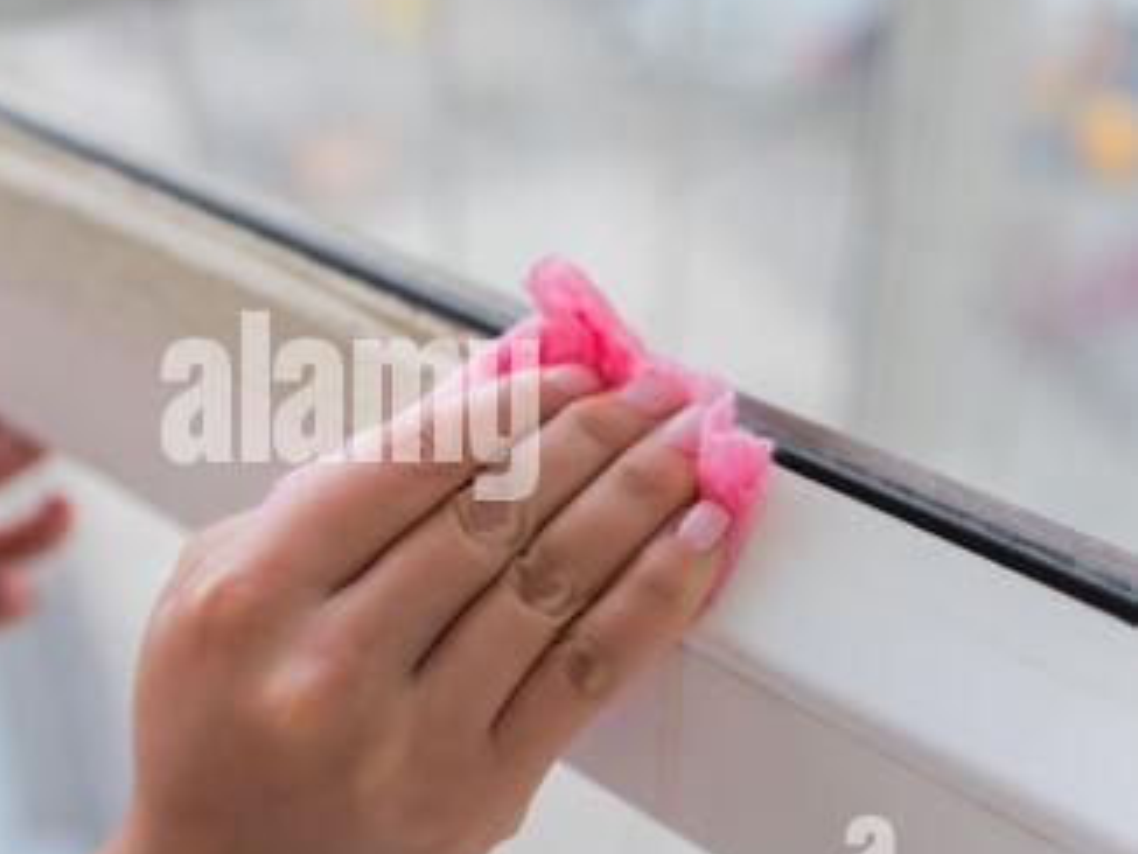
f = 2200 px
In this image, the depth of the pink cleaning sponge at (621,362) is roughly 460 mm.
